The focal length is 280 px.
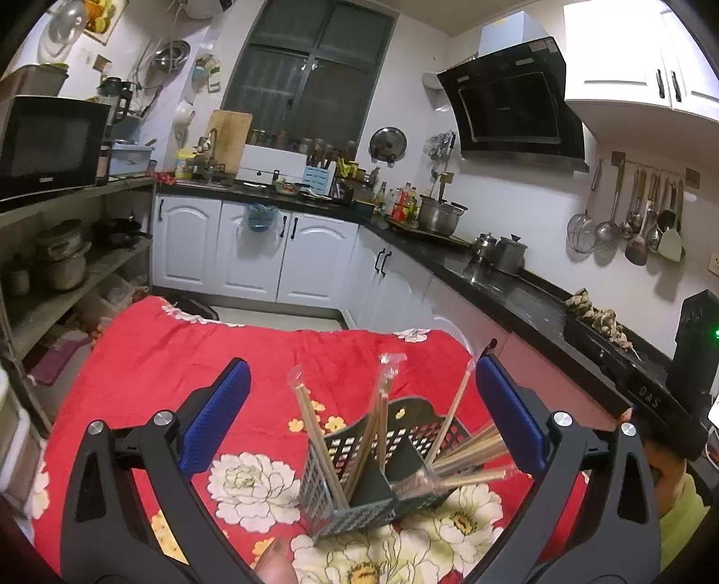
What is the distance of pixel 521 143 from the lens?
104.2 cm

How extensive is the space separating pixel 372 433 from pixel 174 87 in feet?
6.84

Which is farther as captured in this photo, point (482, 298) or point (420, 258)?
point (420, 258)

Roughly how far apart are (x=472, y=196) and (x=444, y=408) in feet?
4.69

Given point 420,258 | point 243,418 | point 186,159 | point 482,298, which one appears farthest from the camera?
point 186,159

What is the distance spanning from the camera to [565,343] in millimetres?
458

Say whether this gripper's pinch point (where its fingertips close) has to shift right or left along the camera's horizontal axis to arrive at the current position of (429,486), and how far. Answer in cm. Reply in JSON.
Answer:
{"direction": "right", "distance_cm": 6.5}

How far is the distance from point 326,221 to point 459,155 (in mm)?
1029

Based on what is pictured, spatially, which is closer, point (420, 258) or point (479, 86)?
point (420, 258)

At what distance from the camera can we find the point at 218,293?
1571 millimetres

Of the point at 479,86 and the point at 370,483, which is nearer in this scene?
the point at 370,483

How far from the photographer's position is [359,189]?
1979mm

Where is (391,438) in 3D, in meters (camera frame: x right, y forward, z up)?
(0.034, 0.257, -0.159)

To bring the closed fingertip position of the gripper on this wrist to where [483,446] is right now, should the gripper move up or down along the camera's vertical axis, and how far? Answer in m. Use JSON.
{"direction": "down", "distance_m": 0.130}

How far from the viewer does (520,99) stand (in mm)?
899

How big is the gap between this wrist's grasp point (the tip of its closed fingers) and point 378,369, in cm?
41.8

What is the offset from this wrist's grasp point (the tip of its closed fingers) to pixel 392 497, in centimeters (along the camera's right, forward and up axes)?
(2.9, 5.8, -15.0)

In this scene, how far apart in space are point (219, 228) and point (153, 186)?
1.598 feet

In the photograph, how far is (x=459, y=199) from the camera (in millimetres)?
1659

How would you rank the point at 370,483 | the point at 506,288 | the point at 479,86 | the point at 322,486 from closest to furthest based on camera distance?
1. the point at 322,486
2. the point at 370,483
3. the point at 506,288
4. the point at 479,86

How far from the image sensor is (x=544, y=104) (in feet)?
2.58

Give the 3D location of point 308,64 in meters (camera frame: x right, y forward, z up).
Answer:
(-0.411, 1.692, 1.802)

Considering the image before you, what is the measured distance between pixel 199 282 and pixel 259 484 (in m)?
1.55

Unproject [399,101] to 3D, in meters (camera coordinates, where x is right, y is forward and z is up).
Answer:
(0.328, 1.885, 1.510)

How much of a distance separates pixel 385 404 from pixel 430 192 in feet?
6.40

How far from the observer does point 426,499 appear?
229mm

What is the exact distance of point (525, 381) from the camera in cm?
52.2
